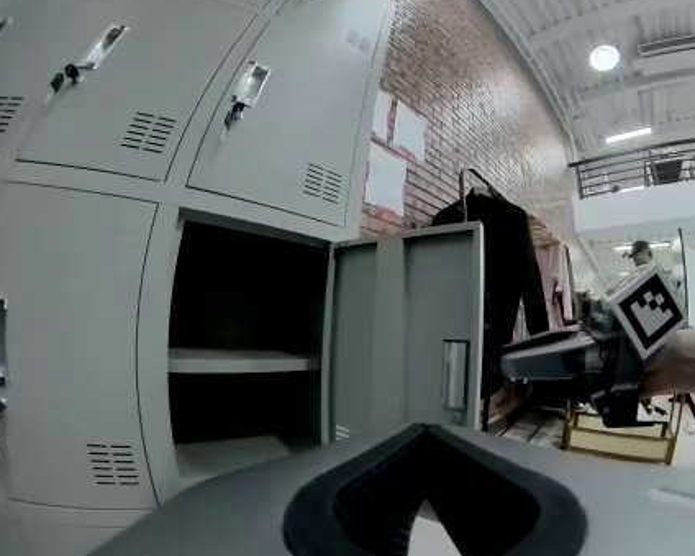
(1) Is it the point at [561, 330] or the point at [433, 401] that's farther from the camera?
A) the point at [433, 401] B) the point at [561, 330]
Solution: A
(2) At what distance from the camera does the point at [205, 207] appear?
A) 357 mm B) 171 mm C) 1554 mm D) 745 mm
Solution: A
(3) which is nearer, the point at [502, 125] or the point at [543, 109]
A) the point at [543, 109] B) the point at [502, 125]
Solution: B
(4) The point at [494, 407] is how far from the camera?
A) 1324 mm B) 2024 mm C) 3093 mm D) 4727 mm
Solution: A
